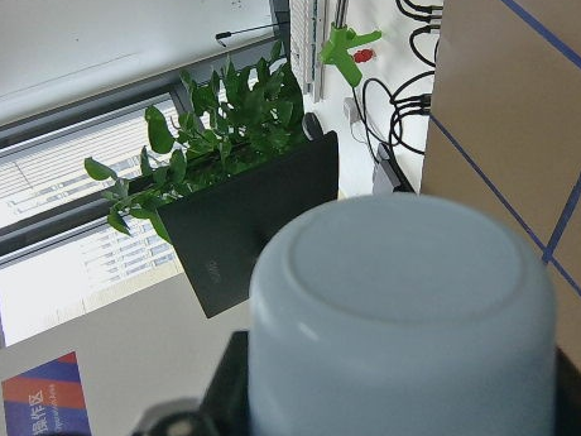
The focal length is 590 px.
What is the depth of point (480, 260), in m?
0.115
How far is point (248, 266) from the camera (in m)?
1.159
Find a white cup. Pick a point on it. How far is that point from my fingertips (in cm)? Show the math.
Where the fingertips would meet: pixel (386, 354), depth: about 16.0 cm
White cup: pixel (404, 310), depth: about 10.4 cm
Forward = object depth - fingertip depth = 10.4 - 16.0 = -5.6 cm
Right of the fingertips: about -0.1 cm
Down from the fingertips: about -2.8 cm
Total distance = sqrt(forward^2 + right^2 + down^2) = sqrt((-5.6)^2 + (-0.1)^2 + (-2.8)^2) = 6.3 cm
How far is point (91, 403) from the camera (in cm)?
230.1
